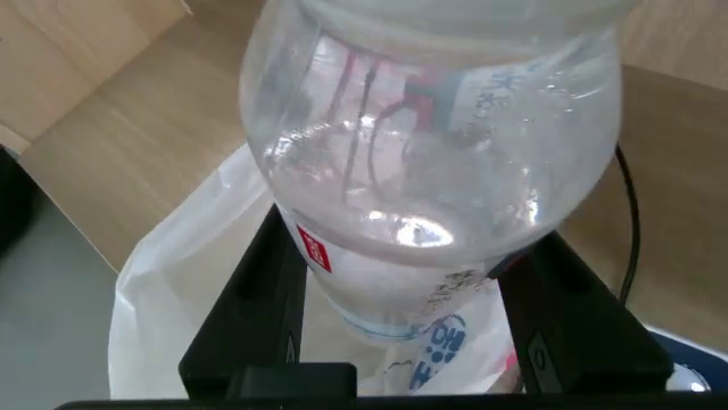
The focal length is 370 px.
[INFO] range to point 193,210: 28.4 centimeters
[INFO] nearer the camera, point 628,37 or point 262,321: Point 262,321
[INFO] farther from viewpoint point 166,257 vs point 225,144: Point 225,144
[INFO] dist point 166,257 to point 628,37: 45.0 centimeters
